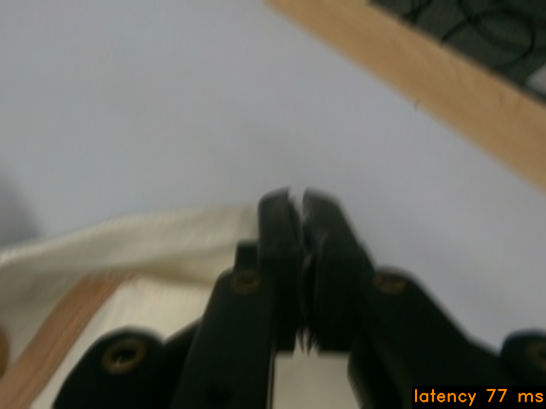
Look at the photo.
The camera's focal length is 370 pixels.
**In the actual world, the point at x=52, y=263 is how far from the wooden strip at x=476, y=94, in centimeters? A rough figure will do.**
around 33cm

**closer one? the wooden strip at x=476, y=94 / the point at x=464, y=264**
the point at x=464, y=264

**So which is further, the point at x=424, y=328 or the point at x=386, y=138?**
the point at x=386, y=138

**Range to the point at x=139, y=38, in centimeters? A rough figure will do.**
around 31cm

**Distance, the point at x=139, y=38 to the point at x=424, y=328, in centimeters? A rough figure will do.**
around 33cm

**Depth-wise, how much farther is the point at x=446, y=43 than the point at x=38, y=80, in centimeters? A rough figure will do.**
around 102cm

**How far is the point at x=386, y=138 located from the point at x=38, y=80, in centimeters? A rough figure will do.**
around 27cm

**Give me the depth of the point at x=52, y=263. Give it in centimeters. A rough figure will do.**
around 15cm

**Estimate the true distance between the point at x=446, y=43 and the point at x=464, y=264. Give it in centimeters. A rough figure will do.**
around 133cm

